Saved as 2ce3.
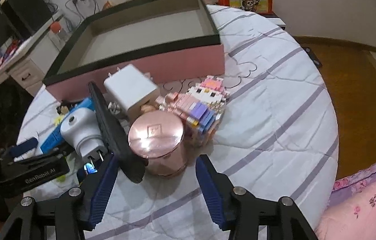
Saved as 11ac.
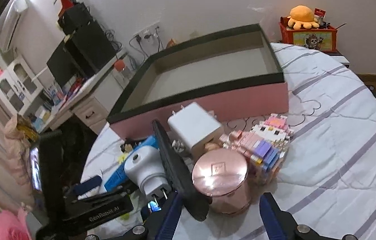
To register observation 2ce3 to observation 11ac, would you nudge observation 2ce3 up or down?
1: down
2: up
1
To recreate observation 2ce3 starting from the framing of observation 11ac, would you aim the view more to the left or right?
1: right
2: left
1
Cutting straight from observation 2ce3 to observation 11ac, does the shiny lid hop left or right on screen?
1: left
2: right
2
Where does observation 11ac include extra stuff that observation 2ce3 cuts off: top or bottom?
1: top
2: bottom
1
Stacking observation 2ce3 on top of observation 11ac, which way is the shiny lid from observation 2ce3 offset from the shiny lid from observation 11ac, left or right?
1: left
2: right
1
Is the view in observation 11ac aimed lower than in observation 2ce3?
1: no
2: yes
1
